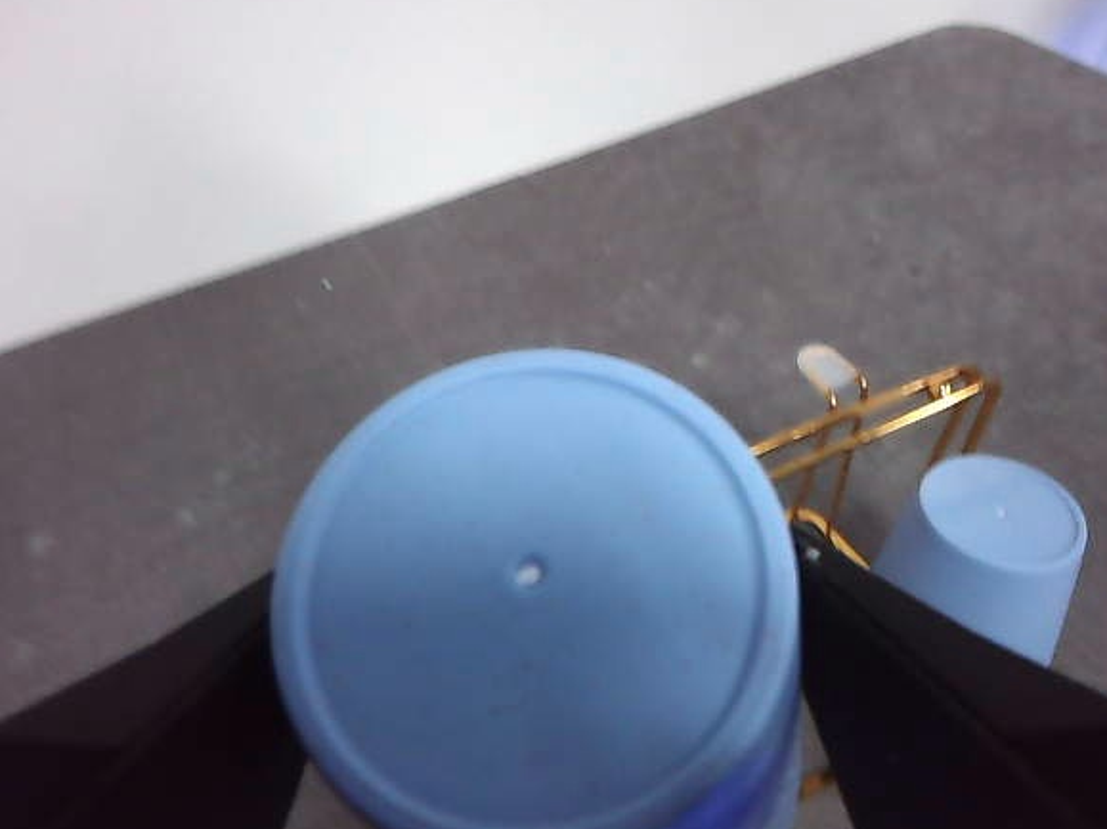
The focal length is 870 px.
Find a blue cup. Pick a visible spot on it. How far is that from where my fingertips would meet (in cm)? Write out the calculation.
Where the fingertips would meet: pixel (562, 560), depth ≈ 13.3 cm
Blue cup: pixel (538, 593), depth ≈ 9.1 cm
Forward = object depth - fingertip depth = 9.1 - 13.3 = -4.2 cm
Right of the fingertips ≈ -0.3 cm
Down from the fingertips ≈ -0.5 cm
Straight-line distance = sqrt(forward^2 + right^2 + down^2) = sqrt((-4.2)^2 + (-0.3)^2 + (-0.5)^2) = 4.2 cm
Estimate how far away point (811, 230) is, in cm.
68.7
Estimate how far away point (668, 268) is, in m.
0.663
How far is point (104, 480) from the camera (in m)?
0.542
